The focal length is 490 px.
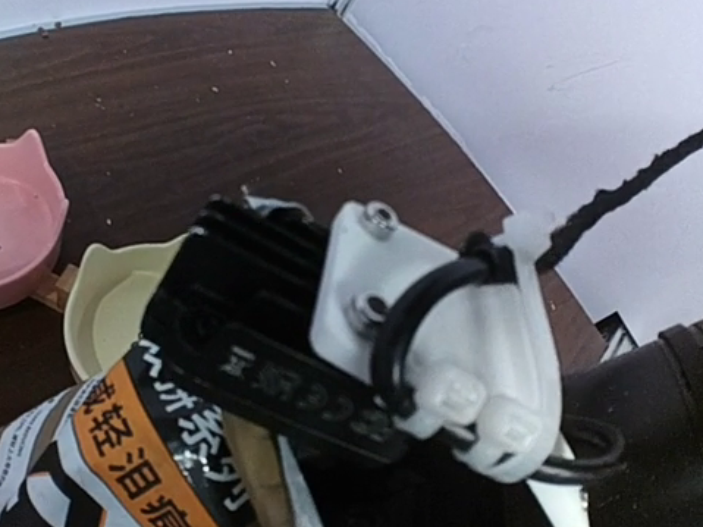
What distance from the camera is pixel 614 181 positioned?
2.076 feet

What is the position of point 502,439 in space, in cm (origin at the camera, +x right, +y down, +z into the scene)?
(2.1, 2.4, 6.3)

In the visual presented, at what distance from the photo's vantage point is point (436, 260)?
0.093m

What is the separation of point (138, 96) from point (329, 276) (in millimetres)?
487

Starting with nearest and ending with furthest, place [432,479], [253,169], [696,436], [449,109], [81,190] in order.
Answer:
[696,436], [432,479], [81,190], [253,169], [449,109]

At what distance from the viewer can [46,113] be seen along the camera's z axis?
40.2cm

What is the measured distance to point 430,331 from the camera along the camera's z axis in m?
0.069

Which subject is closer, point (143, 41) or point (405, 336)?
point (405, 336)

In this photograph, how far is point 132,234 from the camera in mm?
385

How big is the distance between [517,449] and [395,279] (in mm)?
33

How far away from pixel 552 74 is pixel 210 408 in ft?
2.316

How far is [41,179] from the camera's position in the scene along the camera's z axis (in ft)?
1.048

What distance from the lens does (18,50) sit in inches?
16.60

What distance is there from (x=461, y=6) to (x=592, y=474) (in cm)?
75.9

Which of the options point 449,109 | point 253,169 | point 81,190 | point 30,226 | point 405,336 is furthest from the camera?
point 449,109

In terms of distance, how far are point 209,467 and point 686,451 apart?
0.099 metres

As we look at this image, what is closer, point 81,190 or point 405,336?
point 405,336

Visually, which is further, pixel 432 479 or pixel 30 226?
pixel 30 226

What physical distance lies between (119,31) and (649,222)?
74.3 cm

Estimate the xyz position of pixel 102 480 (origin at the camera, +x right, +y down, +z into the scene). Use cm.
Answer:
(-5.3, 4.6, 8.9)

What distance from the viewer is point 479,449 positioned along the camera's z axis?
2.54 inches

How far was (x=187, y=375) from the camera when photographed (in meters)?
0.070

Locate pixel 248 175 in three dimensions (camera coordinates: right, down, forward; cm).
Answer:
(-10.2, -8.9, 48.3)
